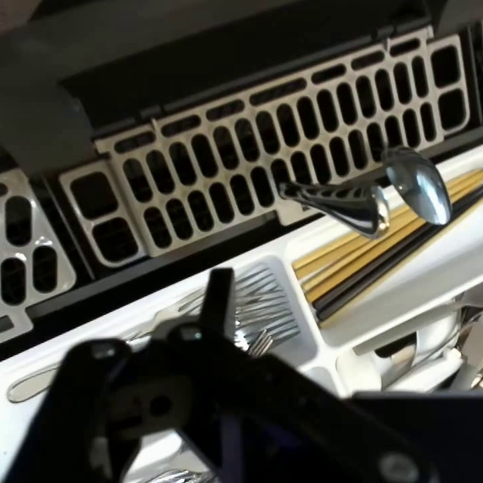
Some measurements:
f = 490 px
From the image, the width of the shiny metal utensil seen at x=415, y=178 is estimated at 22 millimetres.
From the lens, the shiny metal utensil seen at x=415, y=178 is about 254 millimetres away.
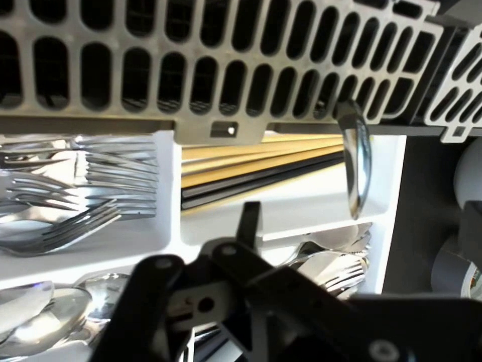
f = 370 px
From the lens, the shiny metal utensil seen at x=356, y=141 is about 152 millimetres away.
